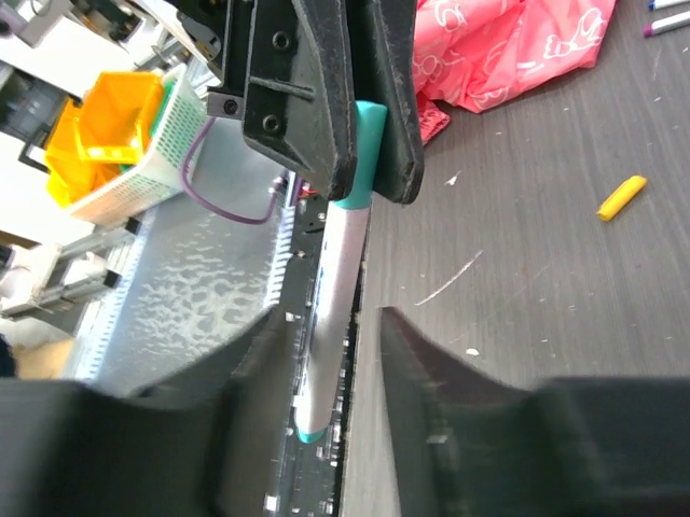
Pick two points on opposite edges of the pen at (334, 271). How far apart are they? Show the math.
Actual size: about 1.3 cm
Opposite edges: (318, 269), (357, 275)
Size in pixels = sqrt((357 - 318)^2 + (275 - 269)^2) = 39 px
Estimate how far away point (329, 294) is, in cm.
13.6
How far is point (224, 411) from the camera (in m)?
0.066
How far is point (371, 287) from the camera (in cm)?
44.9
